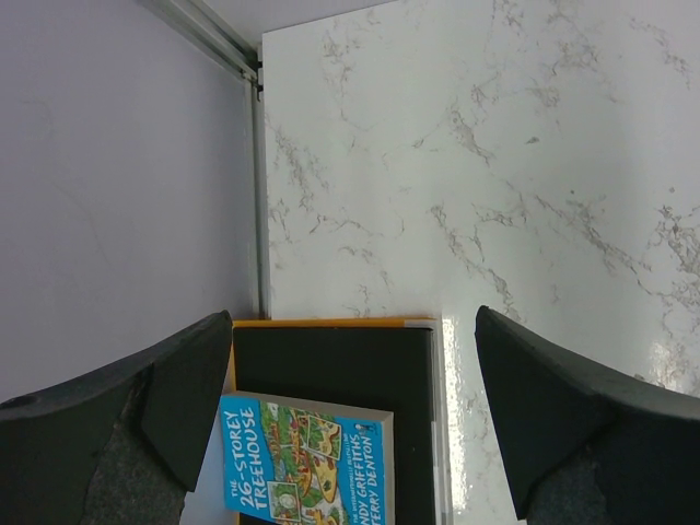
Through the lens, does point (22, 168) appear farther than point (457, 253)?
No

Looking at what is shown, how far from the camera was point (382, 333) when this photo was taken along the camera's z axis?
427 millimetres

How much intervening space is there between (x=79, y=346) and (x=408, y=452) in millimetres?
300

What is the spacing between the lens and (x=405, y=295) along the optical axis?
0.447 m

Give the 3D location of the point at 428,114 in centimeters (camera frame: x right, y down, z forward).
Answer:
(7.5, -15.5, 44.4)

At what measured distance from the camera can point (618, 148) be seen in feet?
1.277

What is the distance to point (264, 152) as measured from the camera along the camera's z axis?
511 millimetres

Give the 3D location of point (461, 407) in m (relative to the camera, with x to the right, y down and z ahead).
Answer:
(0.105, 0.143, 0.427)

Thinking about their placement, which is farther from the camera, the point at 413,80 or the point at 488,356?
the point at 413,80

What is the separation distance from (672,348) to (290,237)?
385 millimetres

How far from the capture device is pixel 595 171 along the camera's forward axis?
0.395m

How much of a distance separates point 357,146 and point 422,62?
0.358ft

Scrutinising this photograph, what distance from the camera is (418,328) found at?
410 millimetres

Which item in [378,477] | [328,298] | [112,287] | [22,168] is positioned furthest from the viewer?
[328,298]

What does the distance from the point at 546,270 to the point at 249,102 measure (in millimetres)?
414

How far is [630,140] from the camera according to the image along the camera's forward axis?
1.268ft

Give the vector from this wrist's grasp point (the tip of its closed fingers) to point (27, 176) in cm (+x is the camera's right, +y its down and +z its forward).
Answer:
(-22.5, -7.9, 14.3)

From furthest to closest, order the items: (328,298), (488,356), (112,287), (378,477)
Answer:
(328,298) → (378,477) → (112,287) → (488,356)

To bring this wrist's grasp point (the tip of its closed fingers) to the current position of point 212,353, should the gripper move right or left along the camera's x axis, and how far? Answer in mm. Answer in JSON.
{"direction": "left", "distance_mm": 42}

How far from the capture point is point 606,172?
15.43 inches

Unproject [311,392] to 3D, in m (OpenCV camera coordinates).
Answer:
(-0.049, 0.138, 0.462)

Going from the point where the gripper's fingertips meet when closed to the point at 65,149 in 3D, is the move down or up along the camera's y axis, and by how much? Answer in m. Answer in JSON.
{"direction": "up", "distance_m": 0.105}

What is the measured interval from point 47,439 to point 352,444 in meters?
0.379

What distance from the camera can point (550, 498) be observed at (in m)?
0.093

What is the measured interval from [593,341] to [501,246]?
120 millimetres

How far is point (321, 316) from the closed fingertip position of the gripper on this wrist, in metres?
0.330
